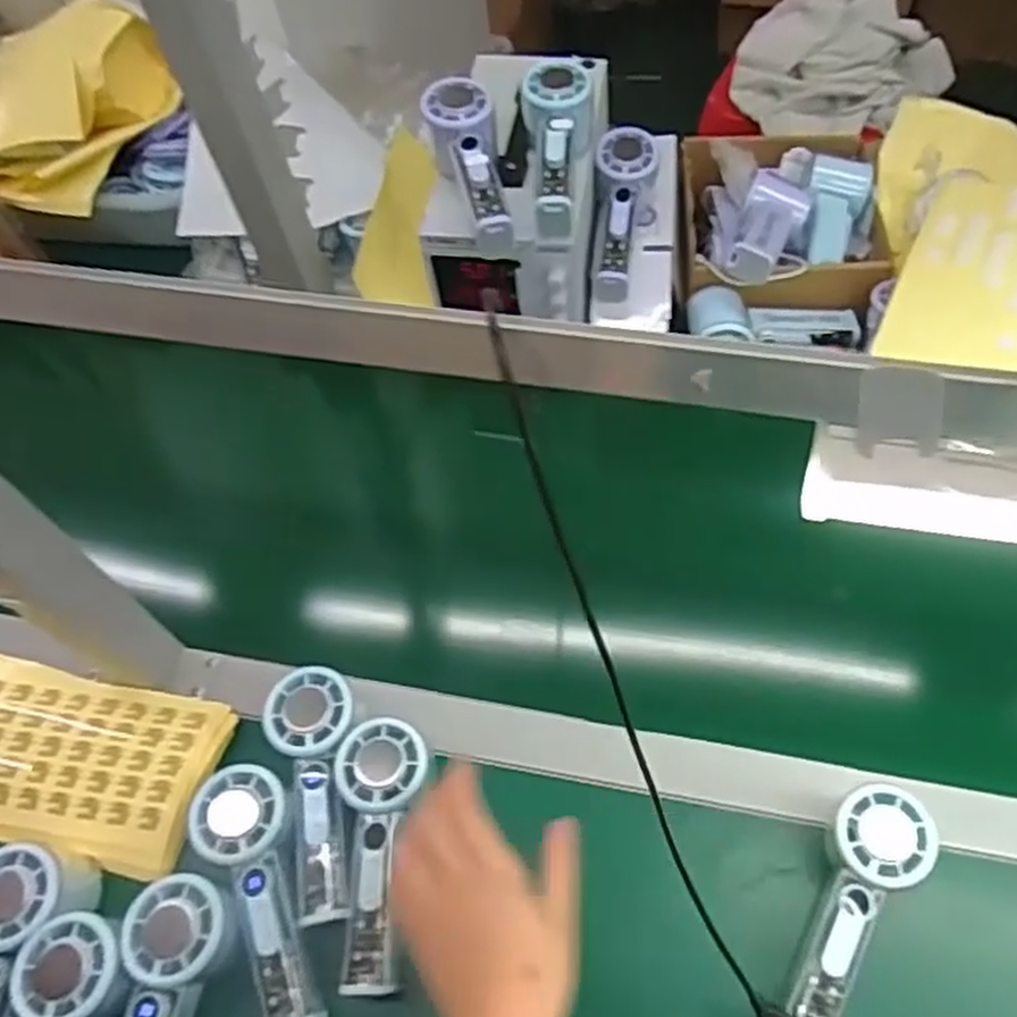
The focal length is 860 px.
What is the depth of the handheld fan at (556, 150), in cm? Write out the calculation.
Opposite edges: (556, 57), (556, 245)
Physical size ≈ 15.1 cm
Size in pixels = 245 − 57 = 188 px
Depth = focal length × physical size ÷ size in pixels = 860 × 15.1 ÷ 188 = 69.1 cm
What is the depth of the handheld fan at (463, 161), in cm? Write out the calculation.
Opposite edges: (446, 77), (508, 256)
Physical size ≈ 14.9 cm
Size in pixels = √((508 − 446)² + (256 − 77)²) = 189 px
Depth = focal length × physical size ÷ size in pixels = 860 × 14.9 ÷ 189 = 67.8 cm
